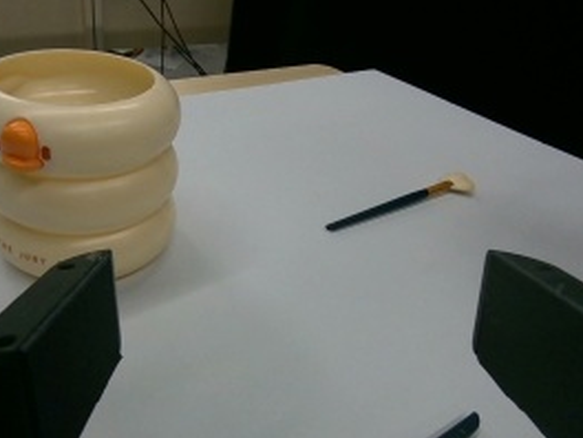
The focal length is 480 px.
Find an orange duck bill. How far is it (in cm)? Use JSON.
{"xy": [20, 144], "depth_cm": 20.0}
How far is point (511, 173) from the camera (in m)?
0.461
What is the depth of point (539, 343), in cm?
8.3
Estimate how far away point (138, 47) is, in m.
1.718
